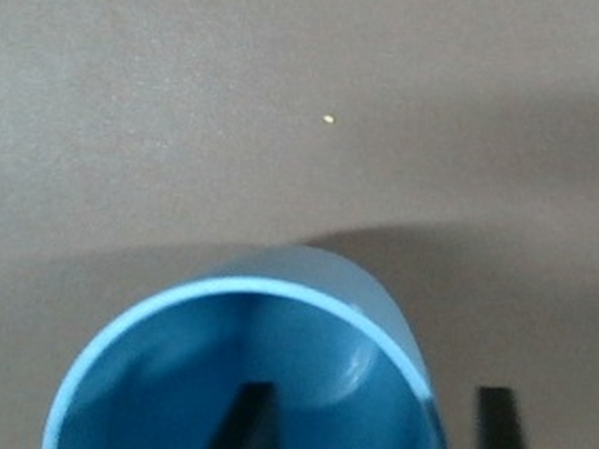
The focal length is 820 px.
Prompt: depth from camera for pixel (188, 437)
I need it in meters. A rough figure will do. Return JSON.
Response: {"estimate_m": 0.23}

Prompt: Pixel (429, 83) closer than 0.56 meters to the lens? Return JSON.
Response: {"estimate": true}

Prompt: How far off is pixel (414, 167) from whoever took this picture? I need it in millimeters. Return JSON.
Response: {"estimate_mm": 255}

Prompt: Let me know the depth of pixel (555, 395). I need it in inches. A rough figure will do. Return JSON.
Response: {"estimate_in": 10}

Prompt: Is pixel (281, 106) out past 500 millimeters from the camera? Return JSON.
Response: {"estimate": false}

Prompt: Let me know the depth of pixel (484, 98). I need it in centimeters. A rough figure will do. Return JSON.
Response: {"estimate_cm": 25}

